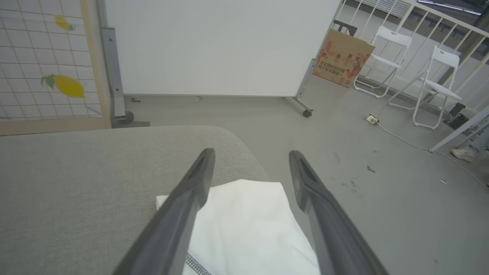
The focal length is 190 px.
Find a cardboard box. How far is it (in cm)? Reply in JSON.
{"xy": [343, 57], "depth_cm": 204.5}
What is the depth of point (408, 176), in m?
1.14
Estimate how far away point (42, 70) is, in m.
0.58
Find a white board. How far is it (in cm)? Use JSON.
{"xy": [214, 46], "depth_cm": 92.8}
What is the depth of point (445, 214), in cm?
95.2
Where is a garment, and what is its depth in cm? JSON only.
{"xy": [244, 225], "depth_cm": 24.7}
